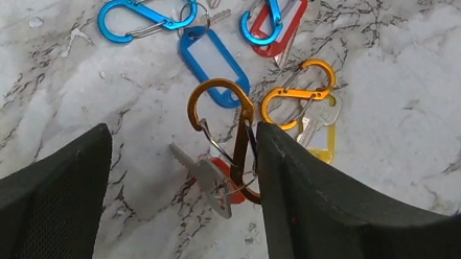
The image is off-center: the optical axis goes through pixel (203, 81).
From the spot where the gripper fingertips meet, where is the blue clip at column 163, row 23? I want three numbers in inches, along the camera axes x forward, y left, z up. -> (2.2, 0.5, 1.9)
